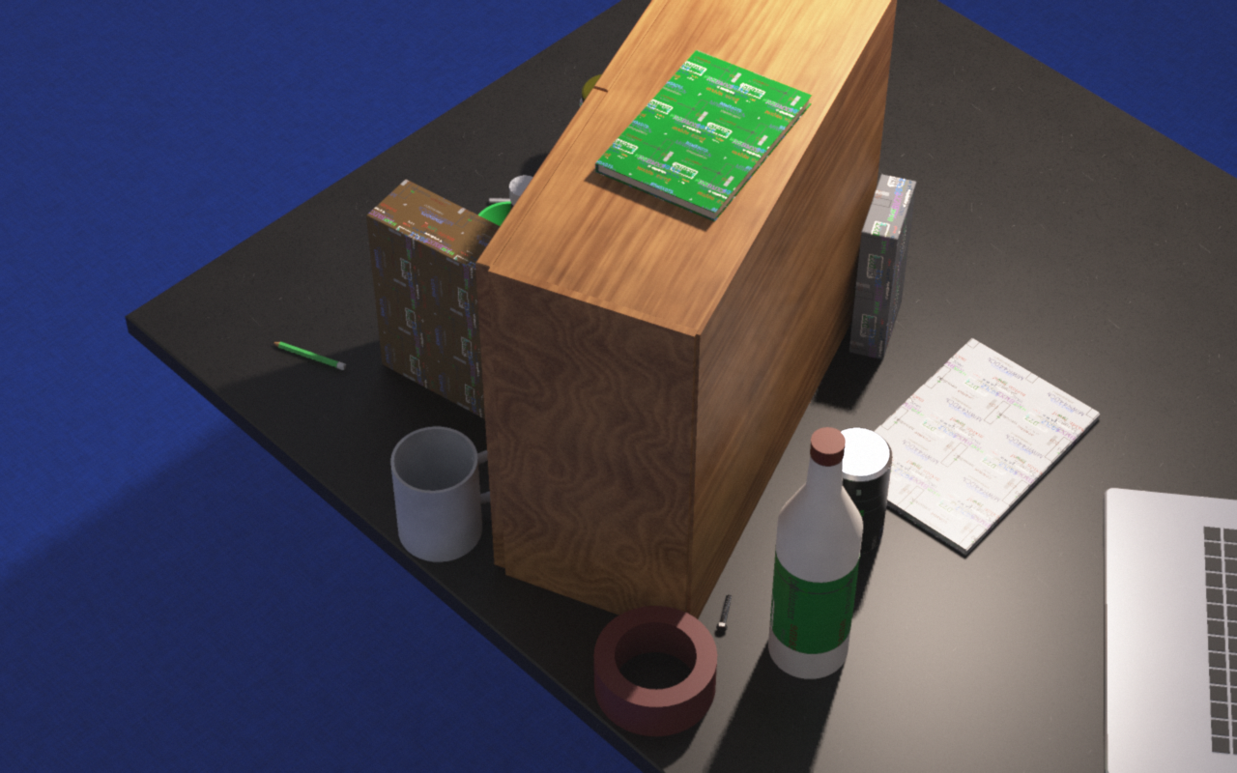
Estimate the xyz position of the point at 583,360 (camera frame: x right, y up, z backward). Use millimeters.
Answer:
(-30, 22, -2083)

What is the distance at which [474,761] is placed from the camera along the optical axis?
3.310m

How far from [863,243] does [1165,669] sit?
514mm

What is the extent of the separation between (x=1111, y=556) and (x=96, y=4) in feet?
8.547

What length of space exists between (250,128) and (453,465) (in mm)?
1902

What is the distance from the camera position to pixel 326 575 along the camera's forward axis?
3521 mm

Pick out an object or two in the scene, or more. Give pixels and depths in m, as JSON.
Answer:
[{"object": "box", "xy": [881, 266], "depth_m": 2.454}, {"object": "bottle", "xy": [816, 566], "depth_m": 2.156}]

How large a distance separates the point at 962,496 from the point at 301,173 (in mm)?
1936

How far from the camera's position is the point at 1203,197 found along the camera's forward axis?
8.911ft

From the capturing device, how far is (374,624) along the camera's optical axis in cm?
346.3

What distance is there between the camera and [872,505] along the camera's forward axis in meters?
2.324

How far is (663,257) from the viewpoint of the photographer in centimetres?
206.2

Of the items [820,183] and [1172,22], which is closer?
[820,183]

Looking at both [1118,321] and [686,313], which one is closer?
[686,313]

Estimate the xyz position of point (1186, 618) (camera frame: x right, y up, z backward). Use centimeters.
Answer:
(54.0, -22.1, -231.6)

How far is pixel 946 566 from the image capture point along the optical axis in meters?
2.372

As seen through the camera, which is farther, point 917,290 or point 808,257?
point 917,290

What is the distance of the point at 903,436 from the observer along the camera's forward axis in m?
2.472
